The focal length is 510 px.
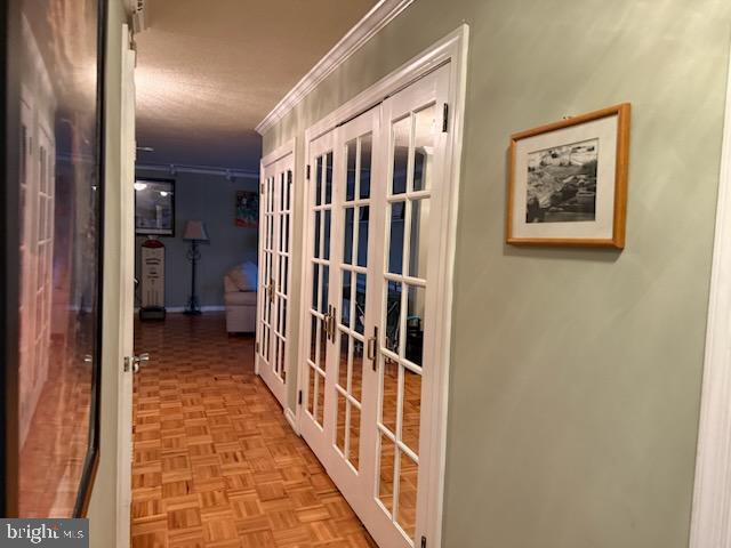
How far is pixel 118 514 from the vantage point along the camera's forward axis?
5.89 feet

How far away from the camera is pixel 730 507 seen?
90 cm

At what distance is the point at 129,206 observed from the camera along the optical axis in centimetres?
179

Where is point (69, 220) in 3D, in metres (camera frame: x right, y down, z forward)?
(-0.37, -0.07, 0.64)

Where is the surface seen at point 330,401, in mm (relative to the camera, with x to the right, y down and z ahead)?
(-193, 706, 2832)

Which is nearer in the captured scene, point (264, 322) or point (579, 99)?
point (579, 99)

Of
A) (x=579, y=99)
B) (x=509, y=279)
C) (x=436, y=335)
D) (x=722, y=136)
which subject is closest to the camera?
(x=722, y=136)

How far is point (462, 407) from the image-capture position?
164 cm

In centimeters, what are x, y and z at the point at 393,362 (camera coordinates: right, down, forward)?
(12, 37, 213)

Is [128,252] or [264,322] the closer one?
[128,252]

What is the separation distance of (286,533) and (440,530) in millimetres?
920

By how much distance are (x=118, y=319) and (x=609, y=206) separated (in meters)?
1.51

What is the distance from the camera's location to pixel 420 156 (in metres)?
1.89

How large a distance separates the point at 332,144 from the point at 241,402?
2.30 metres

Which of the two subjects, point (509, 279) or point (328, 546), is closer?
point (509, 279)

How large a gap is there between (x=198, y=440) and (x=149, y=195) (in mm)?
5785

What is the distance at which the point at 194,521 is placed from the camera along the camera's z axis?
241cm

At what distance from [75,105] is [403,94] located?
1.53 m

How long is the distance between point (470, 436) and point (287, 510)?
1.34 m

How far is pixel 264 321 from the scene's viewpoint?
4699 mm

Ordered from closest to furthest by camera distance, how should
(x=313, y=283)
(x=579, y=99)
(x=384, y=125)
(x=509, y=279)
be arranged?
1. (x=579, y=99)
2. (x=509, y=279)
3. (x=384, y=125)
4. (x=313, y=283)

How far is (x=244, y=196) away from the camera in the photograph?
8.67 m

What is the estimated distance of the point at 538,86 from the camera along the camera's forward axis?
133cm
